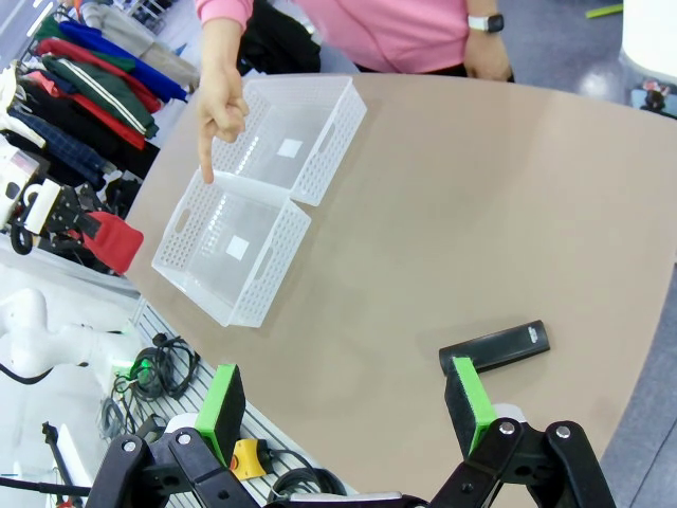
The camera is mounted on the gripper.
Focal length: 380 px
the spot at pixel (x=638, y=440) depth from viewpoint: 84 centimetres
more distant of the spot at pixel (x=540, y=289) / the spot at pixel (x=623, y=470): the spot at pixel (x=623, y=470)
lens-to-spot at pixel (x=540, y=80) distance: 143 centimetres
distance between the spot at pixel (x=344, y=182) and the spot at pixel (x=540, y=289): 34 centimetres
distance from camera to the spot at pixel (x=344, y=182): 59 centimetres
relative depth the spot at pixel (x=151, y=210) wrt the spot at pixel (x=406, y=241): 43 centimetres
